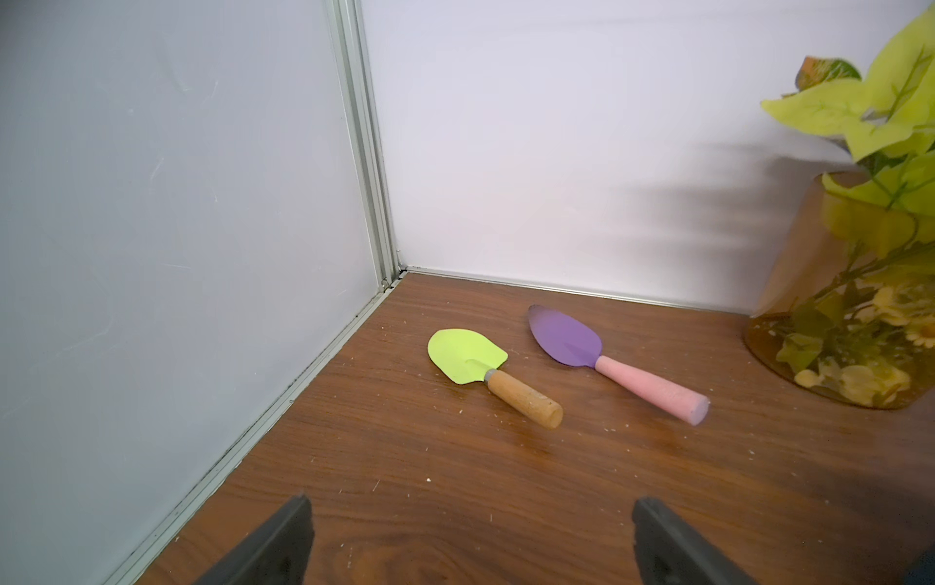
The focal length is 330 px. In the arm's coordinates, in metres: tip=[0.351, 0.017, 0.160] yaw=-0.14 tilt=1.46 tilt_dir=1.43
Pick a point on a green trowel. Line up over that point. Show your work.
Green trowel: pixel (464, 355)
Spot straight below the gripper: below the image
Gap right in the image: about -0.004 m
Gap up in the image: about 0.240 m
Image right, in the arm's axes = (cos(yaw), sin(yaw)) = (cos(-0.14), sin(-0.14)) = (0.990, -0.140)
Image up, in the arm's axes = (-sin(yaw), cos(yaw)) = (0.140, 0.990)
Move = gap right * image right + gap up * image up = -0.004 * (0.990, -0.140) + 0.240 * (0.140, 0.990) = (0.030, 0.238) m
Target = tip + move = (0.351, 0.017) + (0.030, 0.238) = (0.381, 0.255) m
Distance to move = sqrt(0.030^2 + 0.238^2) = 0.240 m
Lined up to begin with (within 0.02 m)? 0.240 >= 0.02, so no
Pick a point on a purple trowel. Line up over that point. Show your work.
Purple trowel: pixel (566, 336)
Spot straight below the gripper: below the image
Gap right in the image: about 0.118 m
Gap up in the image: about 0.267 m
Image right, in the arm's axes = (cos(yaw), sin(yaw)) = (cos(-0.14), sin(-0.14)) = (0.990, -0.140)
Image up, in the arm's axes = (-sin(yaw), cos(yaw)) = (0.140, 0.990)
Move = gap right * image right + gap up * image up = 0.118 * (0.990, -0.140) + 0.267 * (0.140, 0.990) = (0.154, 0.248) m
Target = tip + move = (0.351, 0.017) + (0.154, 0.248) = (0.505, 0.265) m
Distance to move = sqrt(0.154^2 + 0.248^2) = 0.292 m
Lined up to begin with (within 0.02 m)? 0.292 >= 0.02, so no
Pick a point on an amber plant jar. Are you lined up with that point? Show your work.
Amber plant jar: pixel (850, 303)
Spot straight below the gripper: below the image
Gap right in the image: about 0.342 m
Gap up in the image: about 0.199 m
Image right, in the arm's axes = (cos(yaw), sin(yaw)) = (cos(-0.14), sin(-0.14)) = (0.990, -0.140)
Image up, in the arm's axes = (-sin(yaw), cos(yaw)) = (0.140, 0.990)
Move = gap right * image right + gap up * image up = 0.342 * (0.990, -0.140) + 0.199 * (0.140, 0.990) = (0.366, 0.149) m
Target = tip + move = (0.351, 0.017) + (0.366, 0.149) = (0.717, 0.166) m
Distance to move = sqrt(0.366^2 + 0.149^2) = 0.395 m
Lined up (within 0.02 m)? 0.395 >= 0.02, so no
